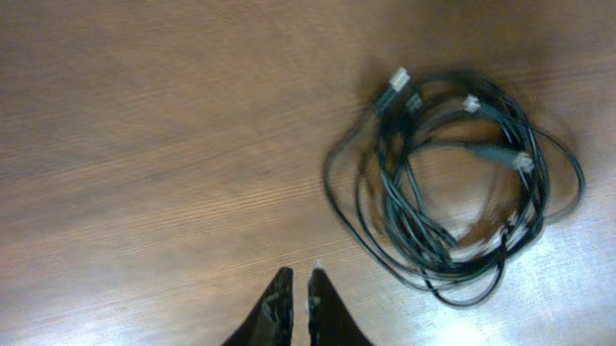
Question: Can you estimate how far the surface at x=549, y=113 is from the surface at x=104, y=219? In inches, please. Digits only.
Answer: 13.0

Question: Estimate the true distance between the surface at x=512, y=50 and the surface at x=421, y=190. In inches, please. Digits only.
Answer: 4.9

Question: Let me know the depth of the surface at x=104, y=219. In inches, please. Digits only.
Answer: 7.8

Question: How much distance separates the camera from the surface at x=468, y=314? In inches, please. Digits only.
Answer: 9.8

